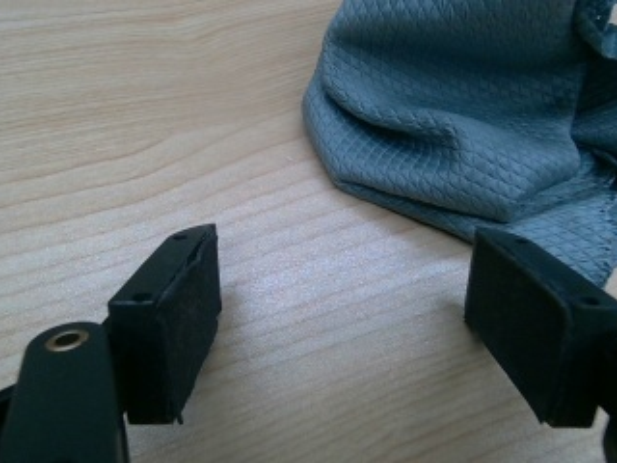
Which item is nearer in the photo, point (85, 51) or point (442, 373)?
point (442, 373)

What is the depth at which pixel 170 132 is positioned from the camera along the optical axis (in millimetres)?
136

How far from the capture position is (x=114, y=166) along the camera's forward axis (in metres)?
0.128

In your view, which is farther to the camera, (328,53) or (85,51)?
(85,51)

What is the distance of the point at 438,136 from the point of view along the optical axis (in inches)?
4.31

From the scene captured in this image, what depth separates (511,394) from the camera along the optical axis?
0.097 meters

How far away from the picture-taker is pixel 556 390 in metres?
0.068

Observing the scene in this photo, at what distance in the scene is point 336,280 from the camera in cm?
11.1

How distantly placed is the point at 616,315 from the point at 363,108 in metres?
0.079

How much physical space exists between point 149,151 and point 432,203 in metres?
0.088

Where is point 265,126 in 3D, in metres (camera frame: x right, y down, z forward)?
(-0.014, -0.035, 0.137)

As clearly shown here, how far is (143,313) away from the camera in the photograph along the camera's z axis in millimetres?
62

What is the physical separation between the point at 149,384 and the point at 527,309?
0.212 ft

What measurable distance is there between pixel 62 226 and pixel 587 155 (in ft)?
0.517

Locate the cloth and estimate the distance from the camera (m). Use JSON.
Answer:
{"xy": [475, 124], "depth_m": 0.109}

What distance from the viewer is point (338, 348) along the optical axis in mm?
102

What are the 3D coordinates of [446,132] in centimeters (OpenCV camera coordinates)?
(3.5, -2.6, 10.8)

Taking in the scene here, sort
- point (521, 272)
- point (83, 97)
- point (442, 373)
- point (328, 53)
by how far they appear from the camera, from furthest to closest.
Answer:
point (83, 97)
point (328, 53)
point (442, 373)
point (521, 272)
